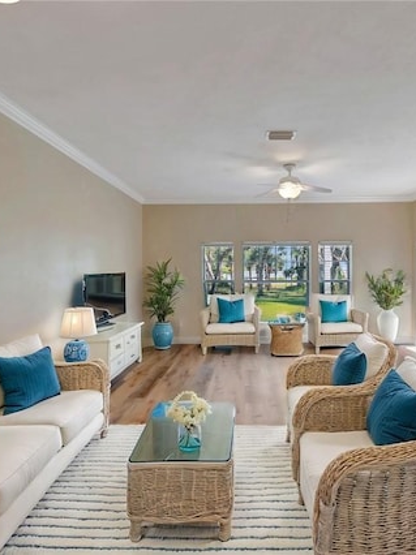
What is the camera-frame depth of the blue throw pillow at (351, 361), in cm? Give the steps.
Edge pixels: (351, 342), (350, 385)
Actual size across the view ≈ 29.5 cm
Apparent size = √((351 - 350)² + (385 - 342)²) = 43 px
Focal length ≈ 390 px
Depth = focal length · actual size / apparent size = 390 · 29.5 / 43 = 267.6 cm
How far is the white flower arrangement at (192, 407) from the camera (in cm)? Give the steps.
Edge pixels: (174, 398), (204, 420)
Actual size across the view ≈ 21.5 cm
Apparent size = √((204 - 174)² + (420 - 398)²) = 37 px
Depth = focal length · actual size / apparent size = 390 · 21.5 / 37 = 226.6 cm
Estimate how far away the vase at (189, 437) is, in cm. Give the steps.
Edge pixels: (189, 426), (189, 452)
Actual size across the view ≈ 14.9 cm
Apparent size = 452 - 426 = 26 px
Depth = focal length · actual size / apparent size = 390 · 14.9 / 26 = 223.5 cm
